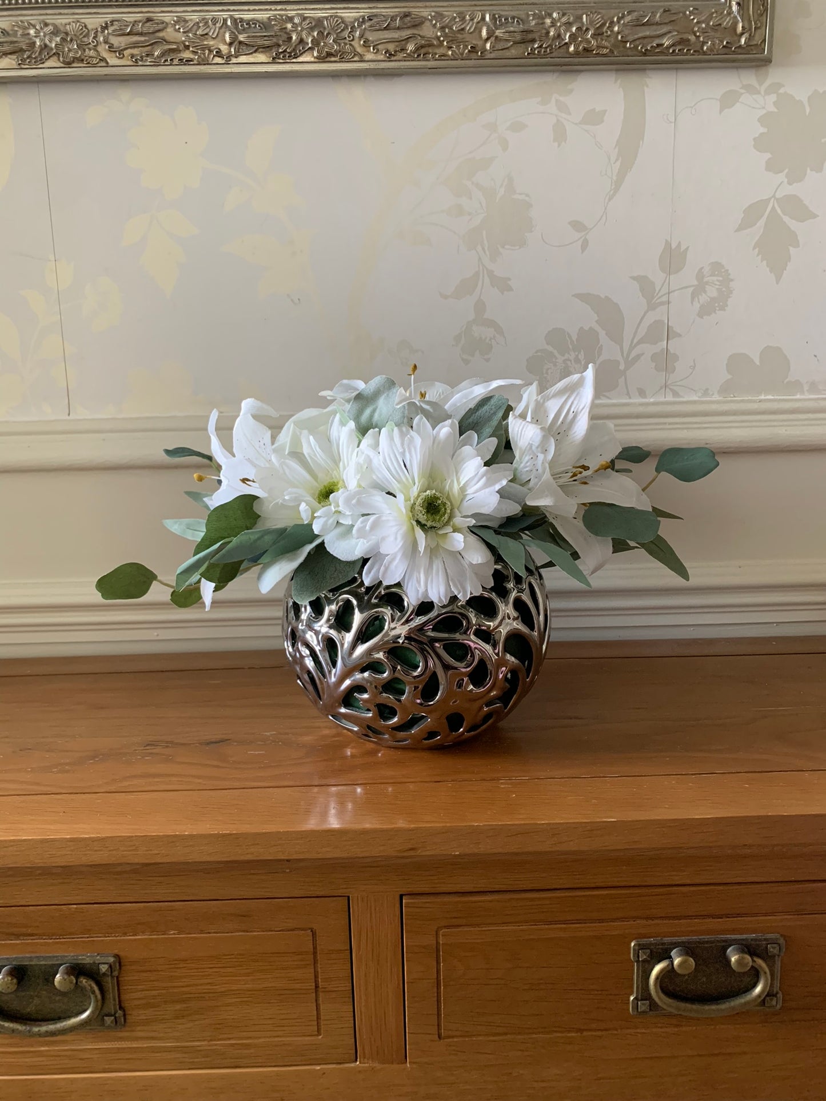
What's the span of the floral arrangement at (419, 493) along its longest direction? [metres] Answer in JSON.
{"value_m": 0.430}
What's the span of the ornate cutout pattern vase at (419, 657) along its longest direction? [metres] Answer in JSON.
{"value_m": 0.177}
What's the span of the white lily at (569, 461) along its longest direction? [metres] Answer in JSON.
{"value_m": 0.134}
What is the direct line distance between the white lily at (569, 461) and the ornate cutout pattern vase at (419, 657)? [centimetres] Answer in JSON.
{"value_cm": 17.2}
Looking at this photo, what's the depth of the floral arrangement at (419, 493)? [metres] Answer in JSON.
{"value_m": 0.808}
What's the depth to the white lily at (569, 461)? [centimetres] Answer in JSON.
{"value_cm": 85.2}
